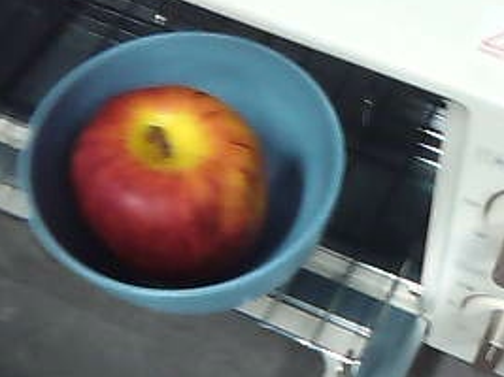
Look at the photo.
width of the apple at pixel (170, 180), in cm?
7 cm
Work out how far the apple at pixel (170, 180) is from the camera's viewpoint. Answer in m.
0.31 m
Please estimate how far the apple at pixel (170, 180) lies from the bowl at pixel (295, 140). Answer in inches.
3 in
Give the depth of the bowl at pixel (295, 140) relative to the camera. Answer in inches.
14 in
